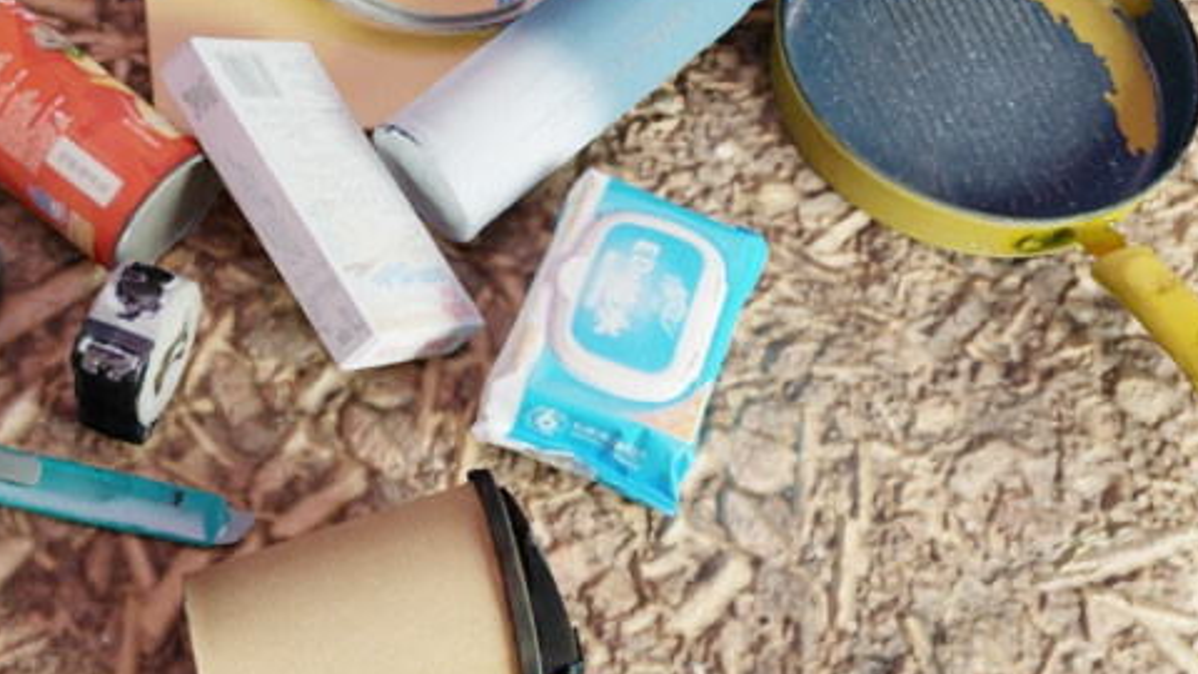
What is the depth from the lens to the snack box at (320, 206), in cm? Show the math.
Edges: (215, 38), (421, 358)
True size parallel to the image plane ~ 16.1 cm
Apparent size = sqrt((421 - 215)**2 + (358 - 38)**2) = 381 px
Focal length ~ 2290 px
Depth = focal length * true size / apparent size = 2290 * 16.1 / 381 = 96.8 cm
